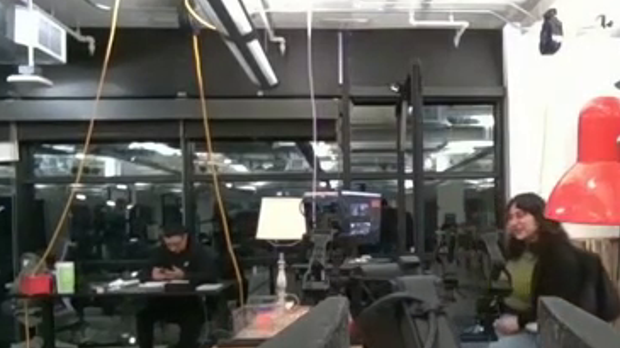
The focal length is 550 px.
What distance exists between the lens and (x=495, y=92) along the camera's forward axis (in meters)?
5.133

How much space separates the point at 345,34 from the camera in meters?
5.364

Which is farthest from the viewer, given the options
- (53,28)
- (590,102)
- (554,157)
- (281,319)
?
(53,28)

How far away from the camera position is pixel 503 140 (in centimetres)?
510.1

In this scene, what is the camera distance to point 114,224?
5.226 meters

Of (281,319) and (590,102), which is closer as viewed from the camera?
(590,102)

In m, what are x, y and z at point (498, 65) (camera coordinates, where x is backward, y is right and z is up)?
(-5.172, 1.810, 1.048)

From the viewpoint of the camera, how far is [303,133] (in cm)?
523.7

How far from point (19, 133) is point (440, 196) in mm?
3910

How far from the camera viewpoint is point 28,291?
13.419ft

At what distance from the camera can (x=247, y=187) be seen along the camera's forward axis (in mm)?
5184

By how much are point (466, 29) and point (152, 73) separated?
296.3 cm

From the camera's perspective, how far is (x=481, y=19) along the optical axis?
495.4 cm

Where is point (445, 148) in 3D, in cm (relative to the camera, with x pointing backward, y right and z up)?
(-531.6, 133.8, 25.3)

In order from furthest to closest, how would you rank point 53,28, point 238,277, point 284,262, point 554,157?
point 53,28, point 554,157, point 238,277, point 284,262

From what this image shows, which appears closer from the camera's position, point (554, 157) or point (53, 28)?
point (554, 157)

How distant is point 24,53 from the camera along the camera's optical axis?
509.7 centimetres

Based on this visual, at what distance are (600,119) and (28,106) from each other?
5695 millimetres

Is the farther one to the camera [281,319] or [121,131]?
[121,131]

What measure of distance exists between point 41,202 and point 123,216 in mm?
743

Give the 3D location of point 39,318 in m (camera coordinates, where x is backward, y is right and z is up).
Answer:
(-4.311, -1.972, -1.077)

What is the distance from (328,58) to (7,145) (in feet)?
9.862

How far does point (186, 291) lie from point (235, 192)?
144.1 cm
